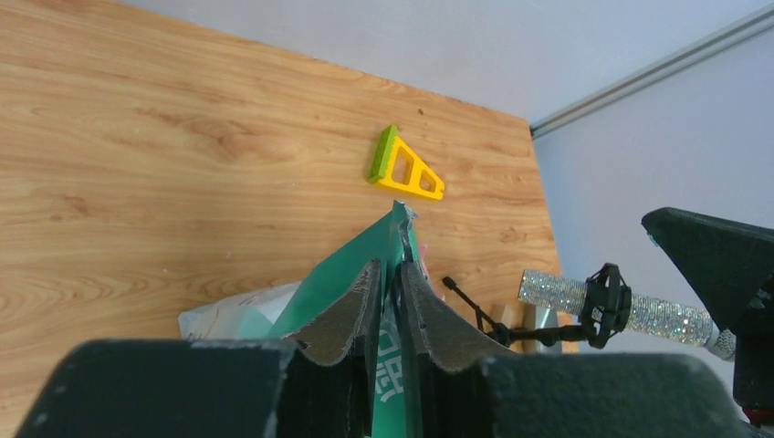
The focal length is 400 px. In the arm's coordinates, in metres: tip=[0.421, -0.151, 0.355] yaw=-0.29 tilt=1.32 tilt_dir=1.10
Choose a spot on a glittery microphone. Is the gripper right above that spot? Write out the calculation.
Glittery microphone: at (667, 319)
Spot straight below the gripper: (203, 335)
Error right in the picture ≈ 0.383 m
Error up in the picture ≈ 0.017 m
Picture right, in the arm's axes = (cos(yaw), sin(yaw)) = (cos(-0.29), sin(-0.29)) = (0.958, -0.286)
Picture up, in the arm's axes = (-sin(yaw), cos(yaw)) = (0.286, 0.958)
Move = error right × picture right + error up × picture up = 0.383 × (0.958, -0.286) + 0.017 × (0.286, 0.958) = (0.372, -0.093) m
New position = tip + move = (0.421, -0.151) + (0.372, -0.093) = (0.793, -0.244) m
Distance to move = √(0.372² + (-0.093)²) = 0.383 m
Lined up (within 0.02 m)? 0.383 ≥ 0.02, so no
